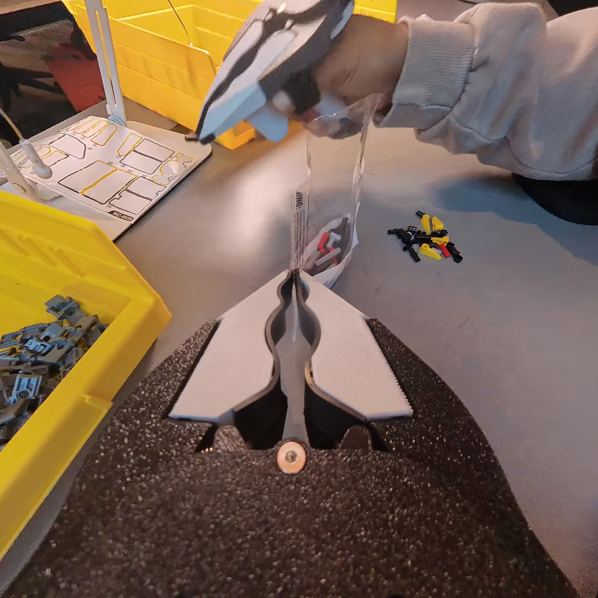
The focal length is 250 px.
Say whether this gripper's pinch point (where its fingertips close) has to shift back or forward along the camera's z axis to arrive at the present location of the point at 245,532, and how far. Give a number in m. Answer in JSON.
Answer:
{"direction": "back", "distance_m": 0.110}

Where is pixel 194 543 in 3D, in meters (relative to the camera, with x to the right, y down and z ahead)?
(-0.017, 0.040, 0.041)

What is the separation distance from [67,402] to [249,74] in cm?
24.2

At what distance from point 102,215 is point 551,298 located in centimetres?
45.1

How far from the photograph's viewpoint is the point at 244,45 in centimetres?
20.2

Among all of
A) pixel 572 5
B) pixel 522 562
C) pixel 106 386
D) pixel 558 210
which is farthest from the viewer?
pixel 572 5

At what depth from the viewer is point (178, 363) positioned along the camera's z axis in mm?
78

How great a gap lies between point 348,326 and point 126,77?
50.8 centimetres

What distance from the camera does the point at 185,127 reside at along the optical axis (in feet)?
1.221

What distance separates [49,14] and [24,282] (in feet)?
6.503

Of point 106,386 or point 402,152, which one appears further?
point 402,152

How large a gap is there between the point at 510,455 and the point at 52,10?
2277 millimetres

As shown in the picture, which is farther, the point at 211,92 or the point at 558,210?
the point at 558,210

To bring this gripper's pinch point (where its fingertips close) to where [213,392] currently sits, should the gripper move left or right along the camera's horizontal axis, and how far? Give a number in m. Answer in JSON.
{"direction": "left", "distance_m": 0.024}

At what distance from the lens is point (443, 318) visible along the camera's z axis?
0.220m

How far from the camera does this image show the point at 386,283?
237 millimetres

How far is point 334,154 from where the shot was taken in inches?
5.25

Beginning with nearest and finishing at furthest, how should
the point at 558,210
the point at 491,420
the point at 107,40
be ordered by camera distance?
the point at 491,420
the point at 107,40
the point at 558,210

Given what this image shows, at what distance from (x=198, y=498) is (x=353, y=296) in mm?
198

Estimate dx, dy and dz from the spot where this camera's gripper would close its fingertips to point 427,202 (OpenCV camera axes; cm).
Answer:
(15.5, -10.2, 15.1)

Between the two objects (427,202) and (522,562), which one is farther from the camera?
(427,202)

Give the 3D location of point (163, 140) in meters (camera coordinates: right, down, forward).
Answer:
(-0.186, -0.217, 0.342)

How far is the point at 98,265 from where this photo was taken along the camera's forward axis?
146 mm

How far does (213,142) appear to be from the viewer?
0.354m

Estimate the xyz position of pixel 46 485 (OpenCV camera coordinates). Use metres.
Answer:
(-0.126, 0.093, 0.125)

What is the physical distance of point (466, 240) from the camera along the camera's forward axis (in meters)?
0.272

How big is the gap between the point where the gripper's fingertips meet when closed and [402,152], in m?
0.321
